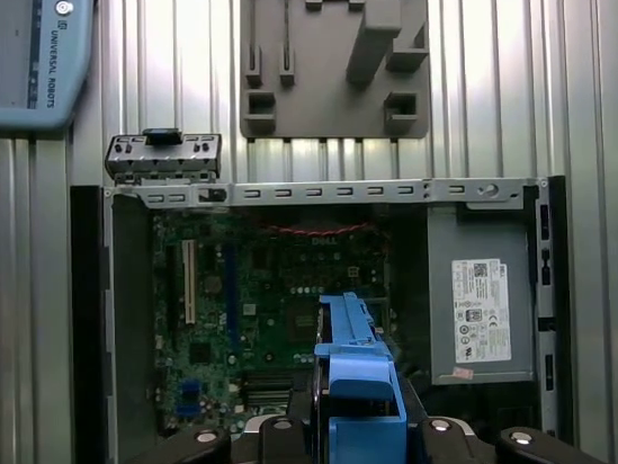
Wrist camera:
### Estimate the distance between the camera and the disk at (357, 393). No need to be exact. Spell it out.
one hundred twenty millimetres

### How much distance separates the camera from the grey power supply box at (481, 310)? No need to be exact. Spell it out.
three hundred thirty-four millimetres

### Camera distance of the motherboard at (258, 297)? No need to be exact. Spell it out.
four hundred seventy-one millimetres

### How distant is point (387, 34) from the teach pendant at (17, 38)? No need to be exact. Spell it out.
three hundred seventy-nine millimetres

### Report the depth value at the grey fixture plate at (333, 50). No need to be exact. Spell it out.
four hundred eighty-four millimetres

